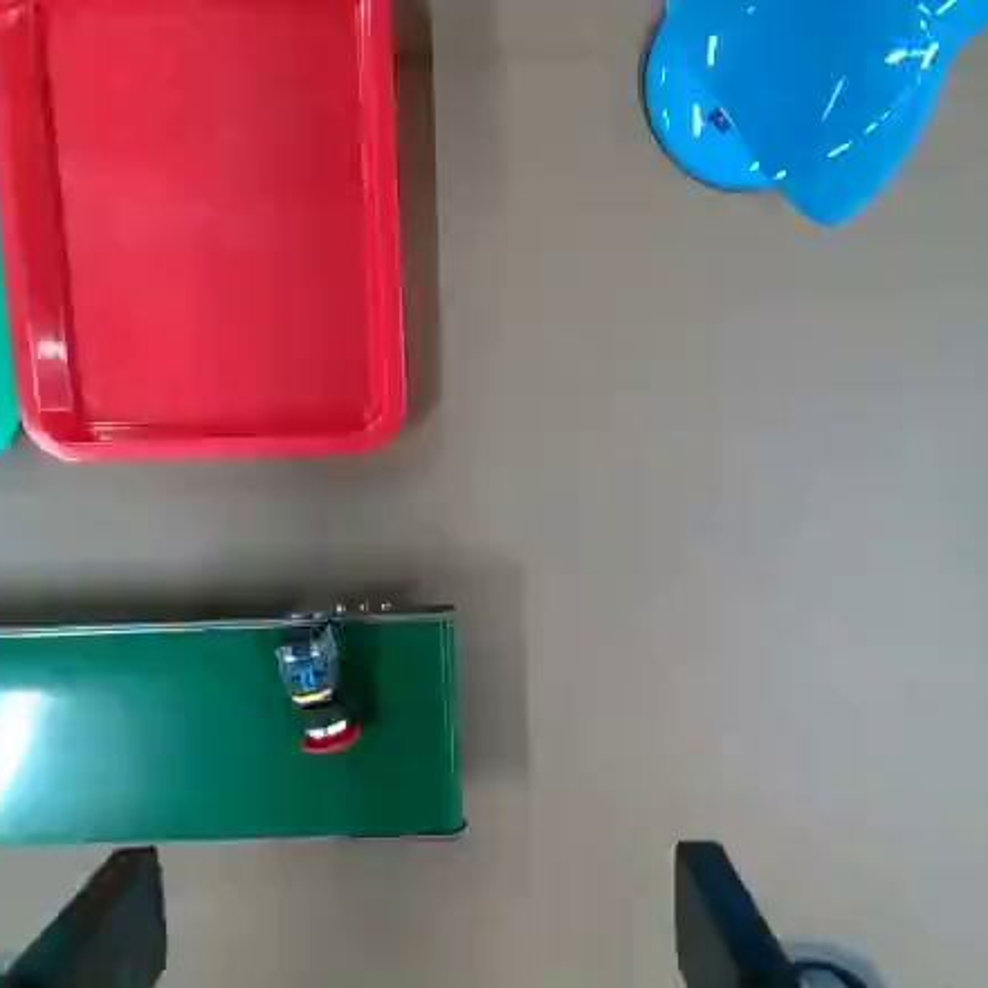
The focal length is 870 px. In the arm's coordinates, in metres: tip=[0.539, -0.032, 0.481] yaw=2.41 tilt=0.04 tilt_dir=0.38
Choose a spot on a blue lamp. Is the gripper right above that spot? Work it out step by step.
Blue lamp: at (802, 99)
Going straight down, the gripper lands at: (476, 518)
Error right in the picture ≈ 0.118 m
Error up in the picture ≈ 0.181 m
Picture right, in the arm's axes = (cos(yaw), sin(yaw)) = (cos(2.41), sin(2.41)) = (-0.744, 0.668)
Picture up, in the arm's axes = (-sin(yaw), cos(yaw)) = (-0.668, -0.744)
Move = error right × picture right + error up × picture up = 0.118 × (-0.744, 0.668) + 0.181 × (-0.668, -0.744) = (-0.209, -0.056) m
Goal = tip + move = (0.539, -0.032) + (-0.209, -0.056) = (0.330, -0.088) m
Length of the move = √((-0.209)² + (-0.056)²) = 0.216 m
Lined up (within 0.02 m)? 0.216 ≥ 0.02, so no
